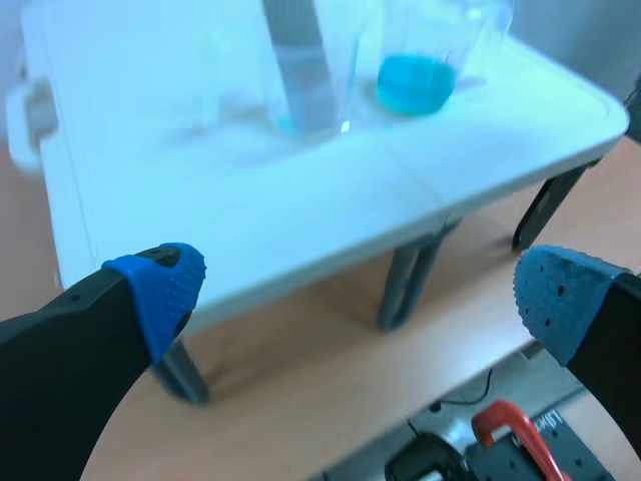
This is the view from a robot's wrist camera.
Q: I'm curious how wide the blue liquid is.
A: 5.2cm.
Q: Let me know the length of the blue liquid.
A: 7.4cm.
